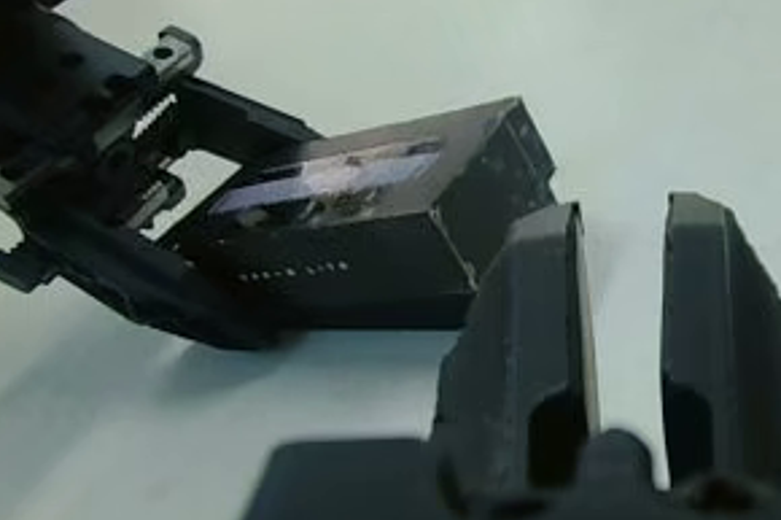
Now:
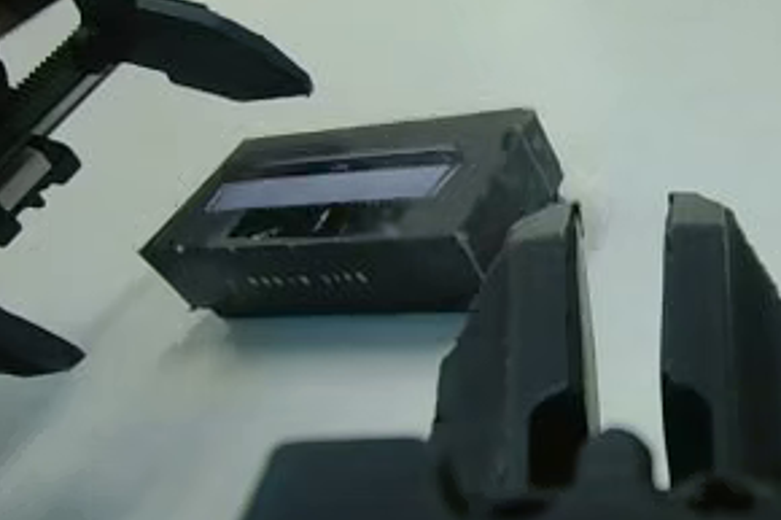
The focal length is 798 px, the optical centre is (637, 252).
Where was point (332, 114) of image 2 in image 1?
[336, 119]
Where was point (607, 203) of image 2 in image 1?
[614, 215]
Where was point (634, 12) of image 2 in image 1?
[641, 21]
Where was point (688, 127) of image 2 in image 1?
[695, 140]
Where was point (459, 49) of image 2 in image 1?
[465, 56]
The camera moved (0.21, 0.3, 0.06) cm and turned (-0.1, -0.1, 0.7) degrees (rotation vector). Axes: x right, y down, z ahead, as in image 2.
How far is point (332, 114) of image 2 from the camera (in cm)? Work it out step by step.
Match in image 1: (336, 119)
Lens distortion: small
With the camera's turn undone = (336, 119) rotated by (0.1, 0.1, -0.7) degrees = (336, 121)
Disparity in y = 121 − 114 = 7 px, too small to triangulate
Depth ≈ 34.8 cm
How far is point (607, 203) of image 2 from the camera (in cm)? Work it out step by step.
Match in image 1: (614, 215)
Lens distortion: small
With the camera's turn undone = (614, 215) rotated by (0.1, 0.1, -0.7) degrees = (615, 214)
Disparity in y = 214 − 203 = 11 px
Pixels from centre = 214 − 252 = -38 px
Depth = (focal length × move down − pixels from centre × move ahead) ÷ disparity = (798 × 0.3 − (-38) × 0.06) ÷ 11 = (239.4 − (-2.28)) ÷ 11 = 241.68 ÷ 11 = 22.0 cm
